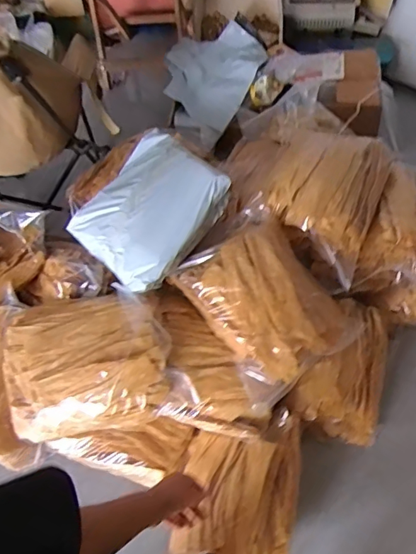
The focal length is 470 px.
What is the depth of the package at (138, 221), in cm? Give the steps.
Endpoints: (200, 157), (97, 260)
Physical size: about 39.3 cm
Size in pixels = sqrt((200 - 97)^2 + (260 - 157)^2) = 146 px
Distance from the camera = focal length * physical size / size in pixels = 470 * 39.3 / 146 = 126.5 cm
